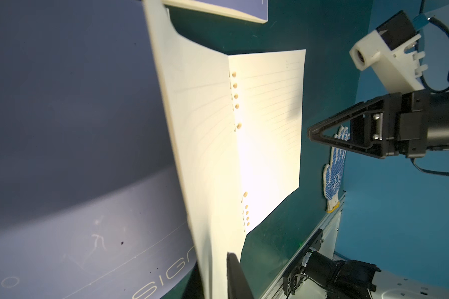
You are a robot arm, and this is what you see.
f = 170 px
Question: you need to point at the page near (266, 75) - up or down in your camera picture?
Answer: up

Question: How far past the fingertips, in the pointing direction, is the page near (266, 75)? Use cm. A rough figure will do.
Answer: 16 centimetres

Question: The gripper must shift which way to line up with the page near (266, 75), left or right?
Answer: right

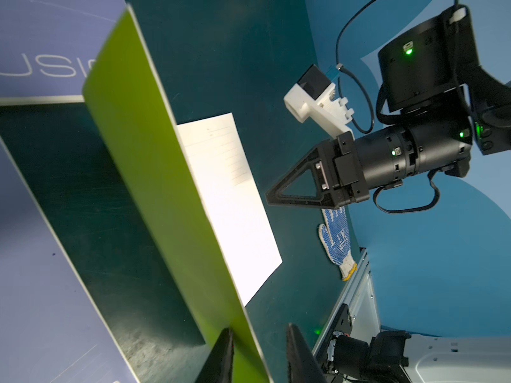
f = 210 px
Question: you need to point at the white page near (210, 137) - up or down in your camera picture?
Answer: up

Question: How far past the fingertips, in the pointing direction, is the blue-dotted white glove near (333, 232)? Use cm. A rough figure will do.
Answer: 33 centimetres

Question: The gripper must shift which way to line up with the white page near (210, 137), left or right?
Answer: left

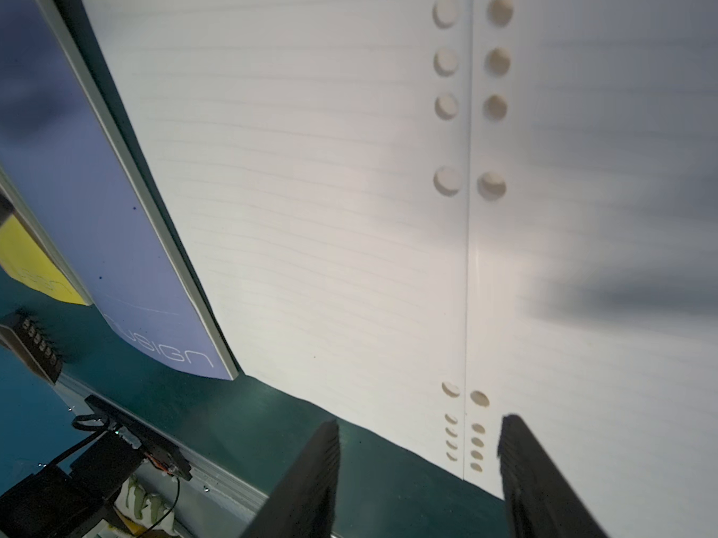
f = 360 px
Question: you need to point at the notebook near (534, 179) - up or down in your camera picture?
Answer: up

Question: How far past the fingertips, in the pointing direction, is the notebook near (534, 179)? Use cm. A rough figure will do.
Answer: 3 centimetres

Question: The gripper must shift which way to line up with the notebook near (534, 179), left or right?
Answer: right

